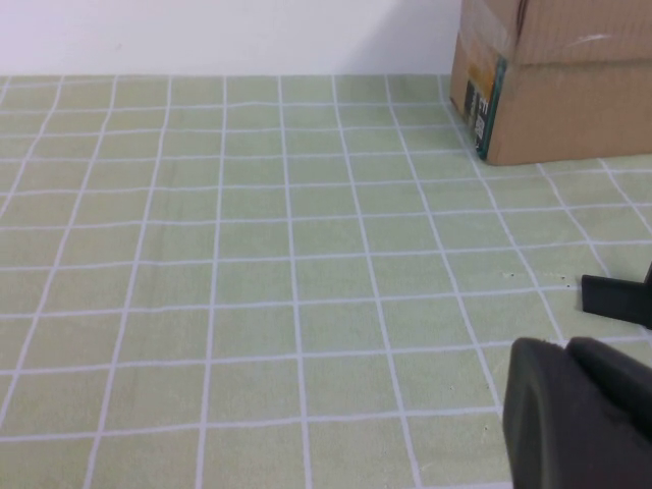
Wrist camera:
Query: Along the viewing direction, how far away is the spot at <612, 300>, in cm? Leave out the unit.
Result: 36.2
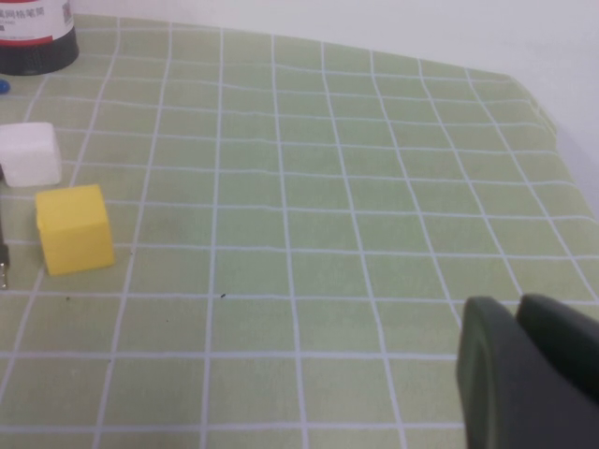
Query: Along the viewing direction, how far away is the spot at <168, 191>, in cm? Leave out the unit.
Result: 39.5
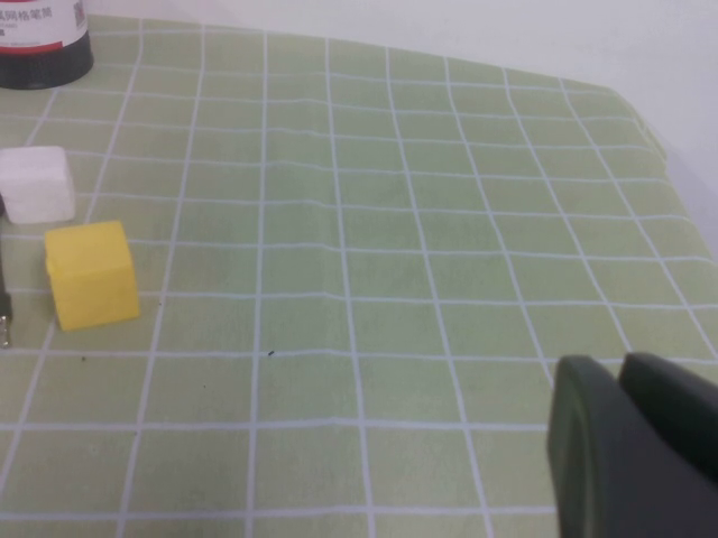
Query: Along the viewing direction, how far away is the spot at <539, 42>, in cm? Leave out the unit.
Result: 58.0
